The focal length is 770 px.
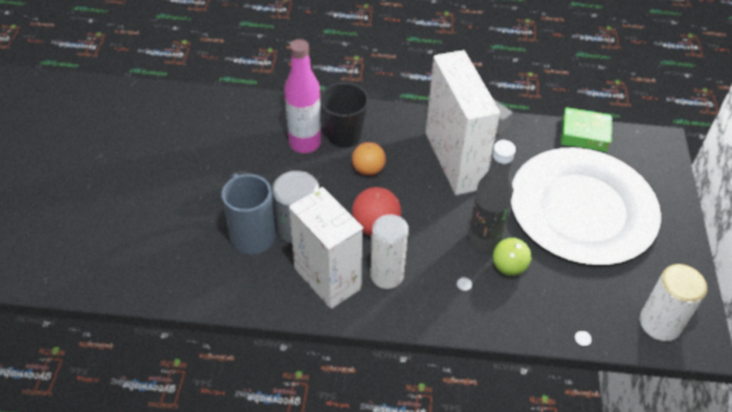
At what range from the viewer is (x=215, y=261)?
4.255ft

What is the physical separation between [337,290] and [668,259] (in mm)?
575

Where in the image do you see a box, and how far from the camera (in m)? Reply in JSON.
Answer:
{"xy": [586, 129], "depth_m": 1.471}

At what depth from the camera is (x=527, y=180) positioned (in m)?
1.408

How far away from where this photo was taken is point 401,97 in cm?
293.6

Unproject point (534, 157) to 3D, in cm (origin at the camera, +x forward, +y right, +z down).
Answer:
(143.8, 31.7, -9.1)

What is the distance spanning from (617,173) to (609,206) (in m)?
0.080

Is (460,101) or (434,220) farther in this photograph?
(434,220)

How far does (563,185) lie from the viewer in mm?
1412

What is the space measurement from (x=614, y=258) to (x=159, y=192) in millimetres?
801

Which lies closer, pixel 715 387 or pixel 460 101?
pixel 460 101

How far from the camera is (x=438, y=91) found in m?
1.369

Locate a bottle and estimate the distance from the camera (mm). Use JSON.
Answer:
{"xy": [492, 202], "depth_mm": 1210}

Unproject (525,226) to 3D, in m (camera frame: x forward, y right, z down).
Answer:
(1.334, 0.277, 0.035)

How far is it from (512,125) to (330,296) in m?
0.548

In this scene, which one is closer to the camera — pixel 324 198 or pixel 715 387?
pixel 324 198

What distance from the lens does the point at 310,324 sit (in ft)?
4.015

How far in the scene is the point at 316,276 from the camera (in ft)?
4.011

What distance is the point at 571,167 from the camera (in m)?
1.435
